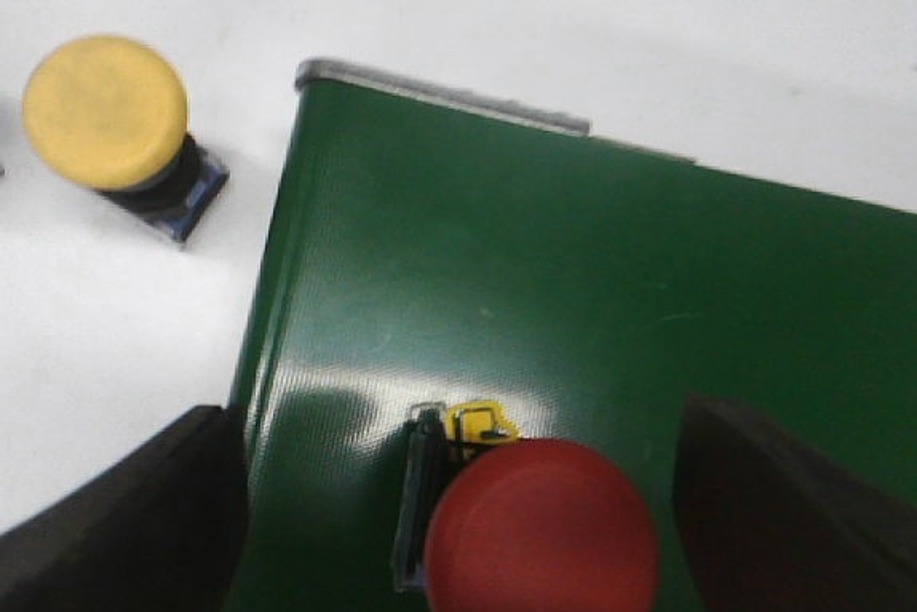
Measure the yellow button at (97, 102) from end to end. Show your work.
Real size: about 3.8 cm
Edge pixels: (50, 55), (162, 166)
Size in pixels = sqrt((162 - 50)^2 + (166 - 55)^2) = 158 px
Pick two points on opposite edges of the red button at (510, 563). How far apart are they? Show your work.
Real size: about 3.6 cm
Edge pixels: (425, 563), (657, 563)
Size in pixels = 657 - 425 = 232 px
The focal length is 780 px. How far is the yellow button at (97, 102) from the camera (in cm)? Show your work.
Depth = focal length * real size / size in pixels = 780 * 3.8 / 158 = 18.8 cm
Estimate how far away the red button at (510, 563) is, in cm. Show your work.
Depth = focal length * real size / size in pixels = 780 * 3.6 / 232 = 12.1 cm
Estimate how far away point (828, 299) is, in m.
0.222
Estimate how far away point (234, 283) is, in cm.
26.4
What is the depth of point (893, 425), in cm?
21.9
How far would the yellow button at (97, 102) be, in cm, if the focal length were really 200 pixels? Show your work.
Depth = focal length * real size / size in pixels = 200 * 3.8 / 158 = 4.8 cm
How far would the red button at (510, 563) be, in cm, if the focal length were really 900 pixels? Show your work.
Depth = focal length * real size / size in pixels = 900 * 3.6 / 232 = 14.0 cm
